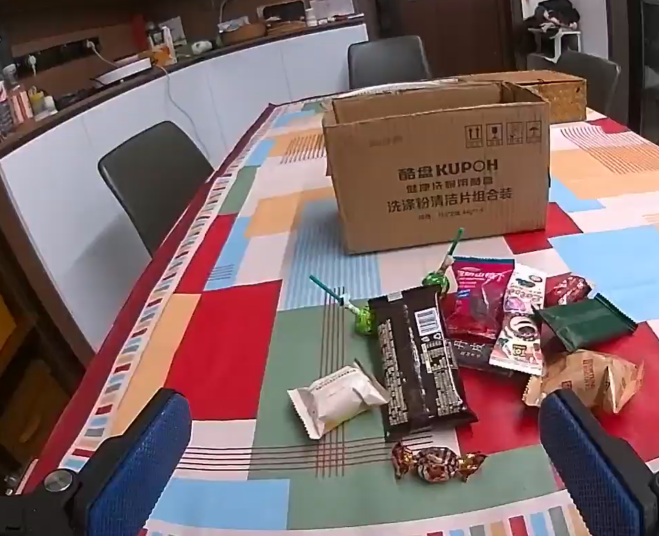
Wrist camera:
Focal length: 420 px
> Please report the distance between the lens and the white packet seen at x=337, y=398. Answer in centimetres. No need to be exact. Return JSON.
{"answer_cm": 28}
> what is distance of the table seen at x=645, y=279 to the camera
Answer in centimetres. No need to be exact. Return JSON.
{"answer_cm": 33}
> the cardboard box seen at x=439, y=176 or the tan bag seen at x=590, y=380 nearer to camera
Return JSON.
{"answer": "tan bag"}
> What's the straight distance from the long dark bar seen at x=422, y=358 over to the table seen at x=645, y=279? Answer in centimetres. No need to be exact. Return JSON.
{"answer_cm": 25}
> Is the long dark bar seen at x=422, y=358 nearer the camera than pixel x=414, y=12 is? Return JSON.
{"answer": true}
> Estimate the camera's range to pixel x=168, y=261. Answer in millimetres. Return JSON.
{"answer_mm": 561}
